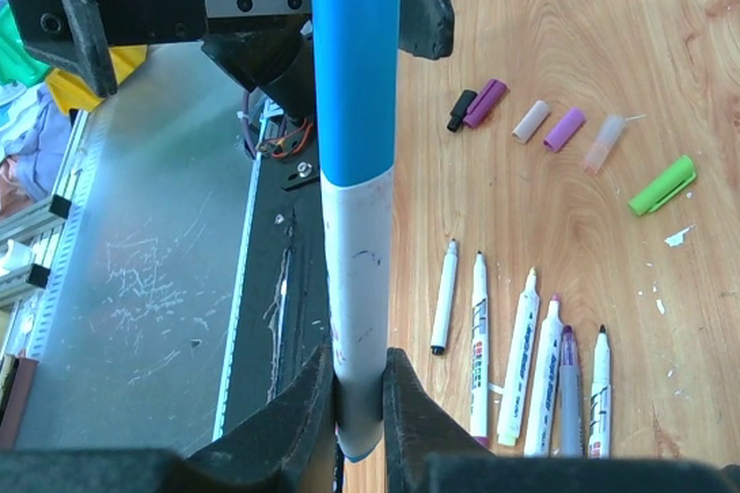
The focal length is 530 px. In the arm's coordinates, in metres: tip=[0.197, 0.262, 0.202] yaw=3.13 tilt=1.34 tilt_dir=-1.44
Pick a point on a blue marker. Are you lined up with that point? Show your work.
Blue marker: pixel (355, 3)
Going straight down, the gripper lands at: (541, 450)
Error right in the picture ≈ 0.051 m (as if seen from straight overhead; perspective puts the point's pixel left of the landing spot)
Error up in the picture ≈ 0.016 m
Picture right, in the arm's axes = (cos(yaw), sin(yaw)) = (cos(3.13), sin(3.13)) = (-1.000, 0.012)
Picture up, in the arm's axes = (-sin(yaw), cos(yaw)) = (-0.012, -1.000)
Move = error right · picture right + error up · picture up = 0.051 · (-1.000, 0.012) + 0.016 · (-0.012, -1.000) = (-0.051, -0.015) m
Goal = tip + move = (0.197, 0.262) + (-0.051, -0.015) = (0.146, 0.247) m
Distance to move = √((-0.051)² + (-0.015)²) = 0.053 m
Lined up (within 0.02 m)? 0.053 ≥ 0.02, so no
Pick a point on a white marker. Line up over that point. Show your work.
White marker: pixel (512, 410)
Going straight down, the gripper lands at: (541, 450)
Error right in the picture ≈ -0.011 m
Error up in the picture ≈ 0.023 m
Picture right, in the arm's axes = (cos(yaw), sin(yaw)) = (cos(3.13), sin(3.13)) = (-1.000, 0.012)
Picture up, in the arm's axes = (-sin(yaw), cos(yaw)) = (-0.012, -1.000)
Move = error right · picture right + error up · picture up = -0.011 · (-1.000, 0.012) + 0.023 · (-0.012, -1.000) = (0.011, -0.023) m
Goal = tip + move = (0.197, 0.262) + (0.011, -0.023) = (0.208, 0.239) m
Distance to move = √(0.011² + (-0.023)²) = 0.025 m
Lined up before the move (within 0.02 m)? 0.025 ≥ 0.02, so no
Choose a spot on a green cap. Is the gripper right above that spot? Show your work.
Green cap: pixel (680, 173)
Going straight down, the gripper lands at: (541, 450)
Error right in the picture ≈ 0.103 m
Error up in the picture ≈ 0.147 m
Picture right, in the arm's axes = (cos(yaw), sin(yaw)) = (cos(3.13), sin(3.13)) = (-1.000, 0.012)
Picture up, in the arm's axes = (-sin(yaw), cos(yaw)) = (-0.012, -1.000)
Move = error right · picture right + error up · picture up = 0.103 · (-1.000, 0.012) + 0.147 · (-0.012, -1.000) = (-0.105, -0.146) m
Goal = tip + move = (0.197, 0.262) + (-0.105, -0.146) = (0.092, 0.116) m
Distance to move = √((-0.105)² + (-0.146)²) = 0.180 m
Lined up (within 0.02 m)? 0.180 ≥ 0.02, so no
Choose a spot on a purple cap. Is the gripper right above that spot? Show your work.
Purple cap: pixel (566, 126)
Going straight down, the gripper lands at: (541, 450)
Error right in the picture ≈ 0.046 m
Error up in the picture ≈ 0.209 m
Picture right, in the arm's axes = (cos(yaw), sin(yaw)) = (cos(3.13), sin(3.13)) = (-1.000, 0.012)
Picture up, in the arm's axes = (-sin(yaw), cos(yaw)) = (-0.012, -1.000)
Move = error right · picture right + error up · picture up = 0.046 · (-1.000, 0.012) + 0.209 · (-0.012, -1.000) = (-0.049, -0.208) m
Goal = tip + move = (0.197, 0.262) + (-0.049, -0.208) = (0.148, 0.054) m
Distance to move = √((-0.049)² + (-0.208)²) = 0.214 m
Lined up (within 0.02 m)? 0.214 ≥ 0.02, so no
